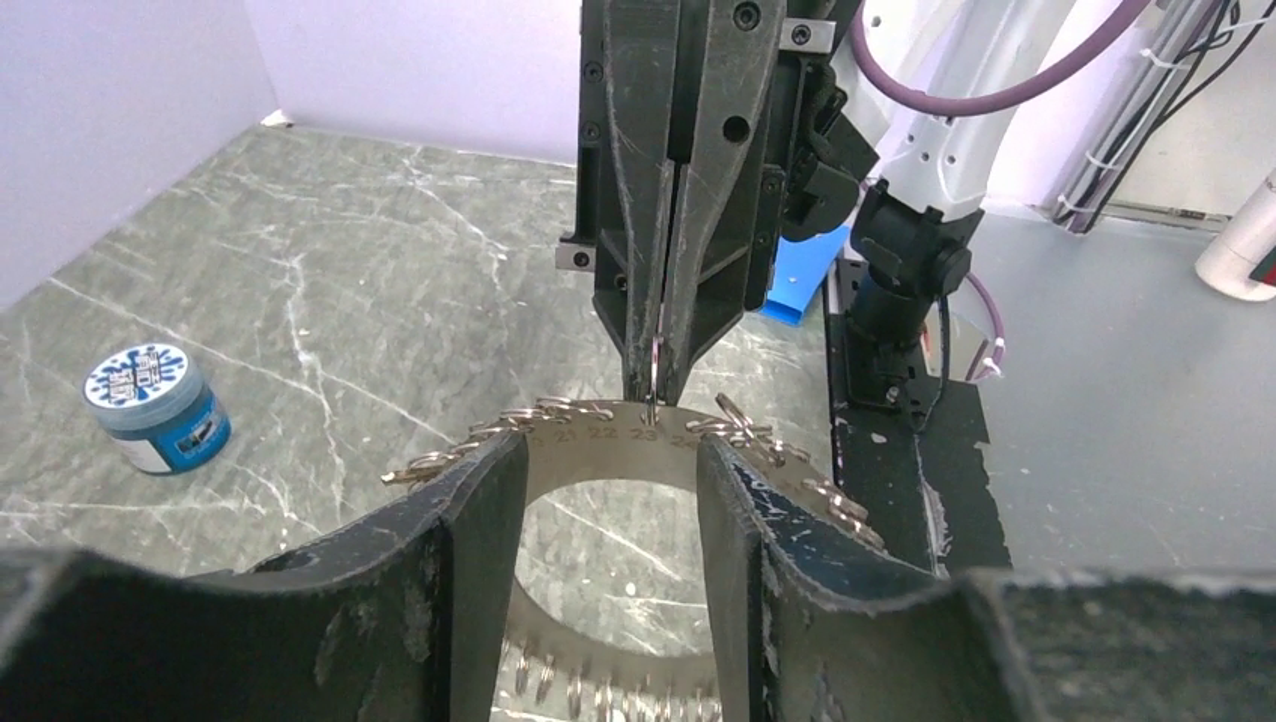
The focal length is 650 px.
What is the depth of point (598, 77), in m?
0.20
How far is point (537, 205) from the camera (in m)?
0.72
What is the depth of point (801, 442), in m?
0.51
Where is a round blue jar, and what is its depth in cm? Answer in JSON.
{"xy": [148, 394], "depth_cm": 41.0}
